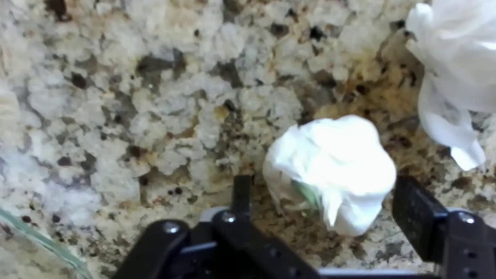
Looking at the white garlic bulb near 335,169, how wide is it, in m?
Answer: 0.050
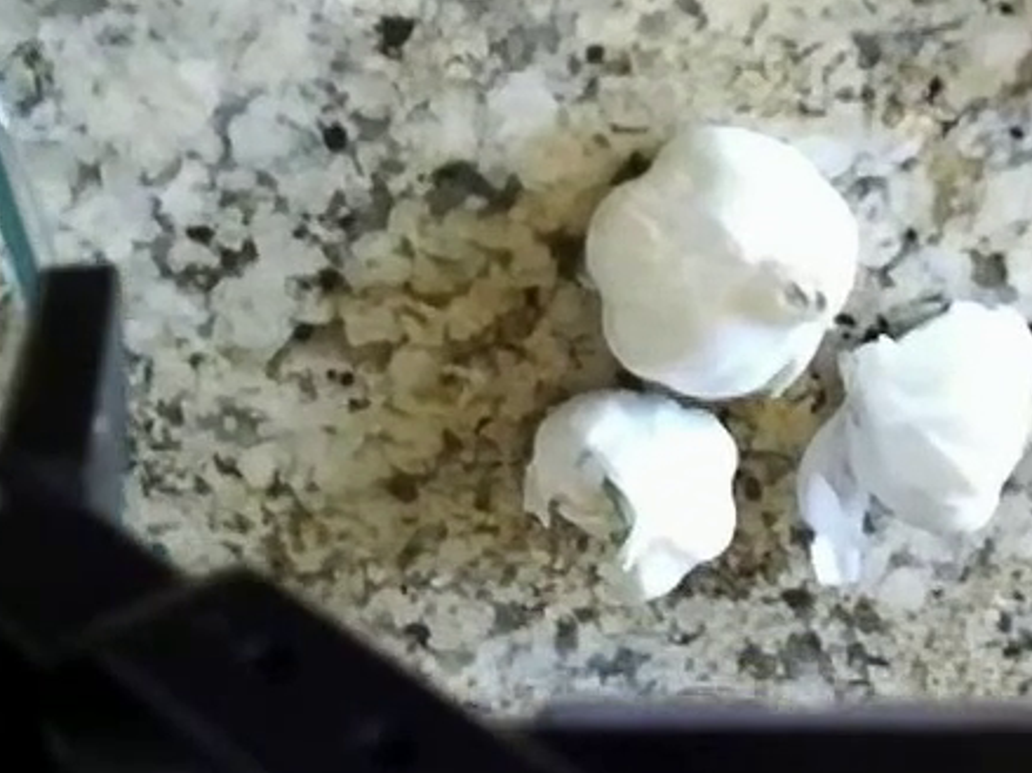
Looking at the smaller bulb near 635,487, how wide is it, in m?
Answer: 0.053
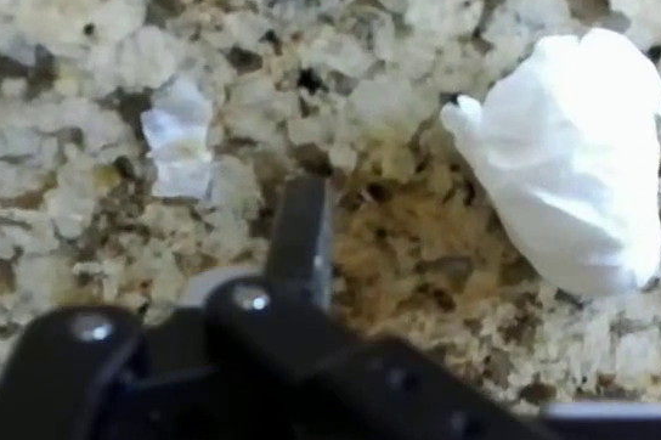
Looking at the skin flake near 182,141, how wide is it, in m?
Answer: 0.014
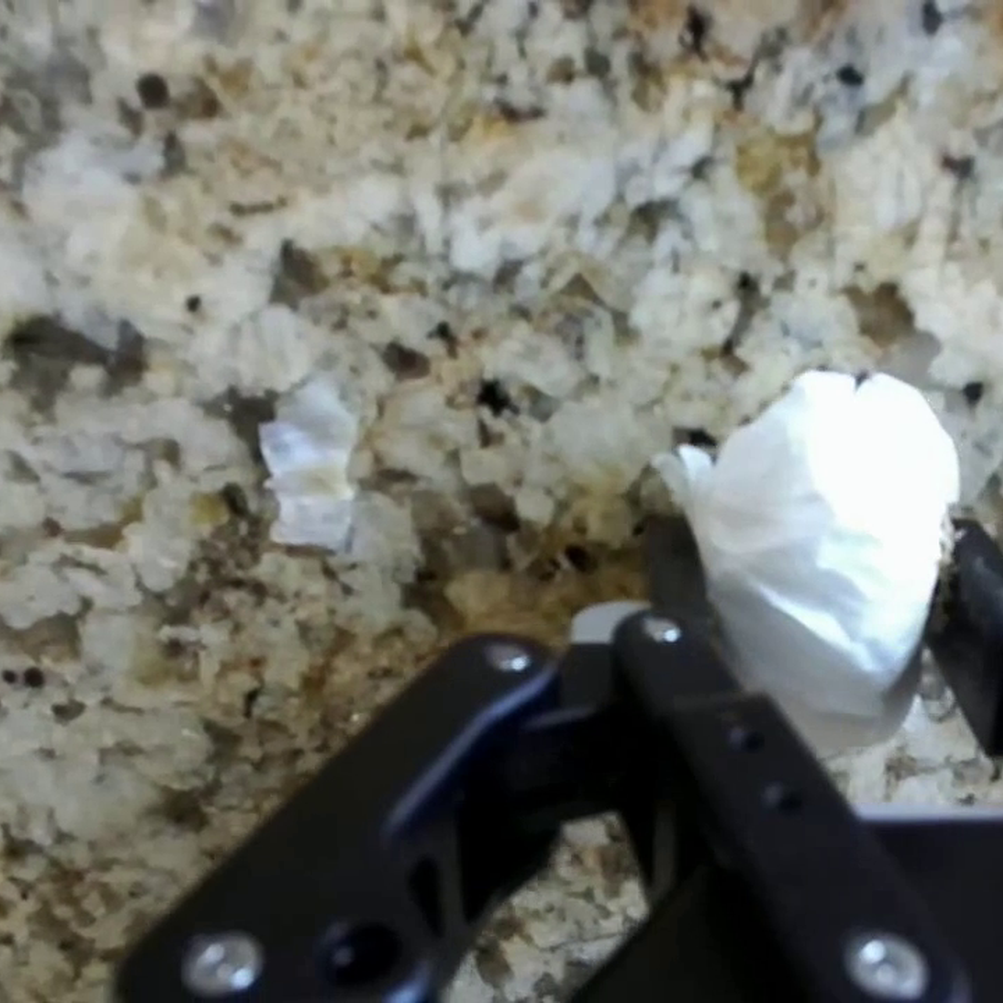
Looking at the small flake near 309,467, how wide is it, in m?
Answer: 0.014
